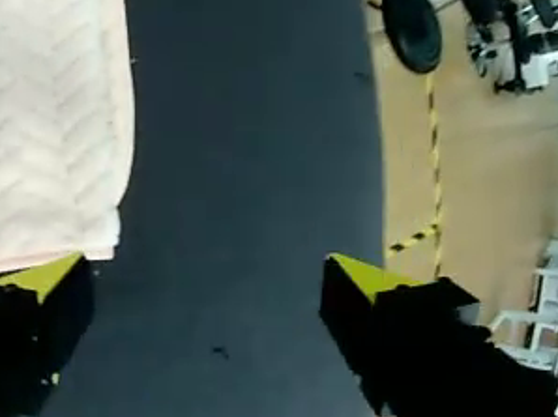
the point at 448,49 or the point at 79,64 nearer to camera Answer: the point at 79,64
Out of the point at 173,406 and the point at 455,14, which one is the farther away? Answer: the point at 455,14
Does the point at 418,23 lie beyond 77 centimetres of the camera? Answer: yes
